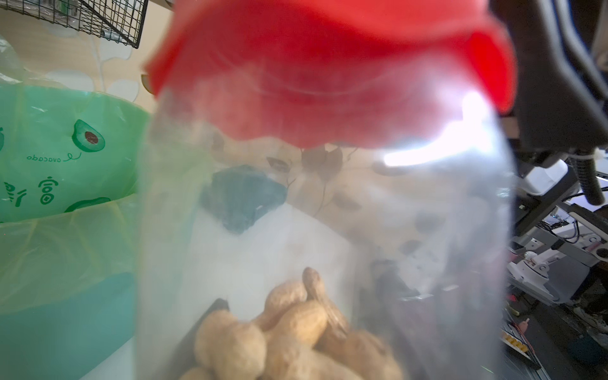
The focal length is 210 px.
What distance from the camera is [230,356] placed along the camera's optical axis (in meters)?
0.095

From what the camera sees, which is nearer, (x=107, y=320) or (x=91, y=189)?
(x=107, y=320)

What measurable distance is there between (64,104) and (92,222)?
214 millimetres

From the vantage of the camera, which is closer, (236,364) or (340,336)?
(340,336)

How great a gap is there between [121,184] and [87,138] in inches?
3.23

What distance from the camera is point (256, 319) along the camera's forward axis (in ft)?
0.705

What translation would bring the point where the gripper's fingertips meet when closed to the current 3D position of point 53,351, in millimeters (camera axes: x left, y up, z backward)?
(234, -92, -103)

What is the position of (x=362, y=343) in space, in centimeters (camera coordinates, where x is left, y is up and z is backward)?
(-6.5, -15.8, -23.2)

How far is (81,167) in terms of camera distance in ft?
0.979

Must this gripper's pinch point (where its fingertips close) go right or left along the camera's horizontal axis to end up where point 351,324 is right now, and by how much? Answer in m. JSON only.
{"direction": "right", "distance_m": 0.055}

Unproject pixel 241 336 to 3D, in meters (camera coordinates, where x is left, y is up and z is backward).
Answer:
(0.031, -0.068, -0.105)

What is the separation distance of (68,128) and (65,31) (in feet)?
0.929

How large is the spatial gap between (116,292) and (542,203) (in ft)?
2.075

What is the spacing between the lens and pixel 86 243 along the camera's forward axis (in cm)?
15.2

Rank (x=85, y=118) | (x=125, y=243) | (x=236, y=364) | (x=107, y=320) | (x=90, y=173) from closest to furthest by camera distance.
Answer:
(x=236, y=364) → (x=125, y=243) → (x=107, y=320) → (x=85, y=118) → (x=90, y=173)

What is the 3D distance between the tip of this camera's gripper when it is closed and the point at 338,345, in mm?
26

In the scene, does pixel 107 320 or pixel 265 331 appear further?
pixel 107 320

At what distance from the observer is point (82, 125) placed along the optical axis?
28.3cm

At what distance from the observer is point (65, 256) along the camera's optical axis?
0.144 metres

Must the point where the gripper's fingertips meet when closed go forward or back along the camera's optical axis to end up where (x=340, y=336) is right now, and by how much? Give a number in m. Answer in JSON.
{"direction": "back", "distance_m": 0.025}

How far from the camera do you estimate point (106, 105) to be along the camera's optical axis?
0.958 feet

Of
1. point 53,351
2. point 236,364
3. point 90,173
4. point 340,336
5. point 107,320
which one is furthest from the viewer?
point 90,173

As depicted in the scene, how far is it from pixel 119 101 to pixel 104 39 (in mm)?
300

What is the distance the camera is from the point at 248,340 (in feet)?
0.356

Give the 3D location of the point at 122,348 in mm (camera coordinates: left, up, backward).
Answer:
(252, -207, -294)

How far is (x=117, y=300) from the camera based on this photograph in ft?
0.737

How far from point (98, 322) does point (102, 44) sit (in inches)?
20.89
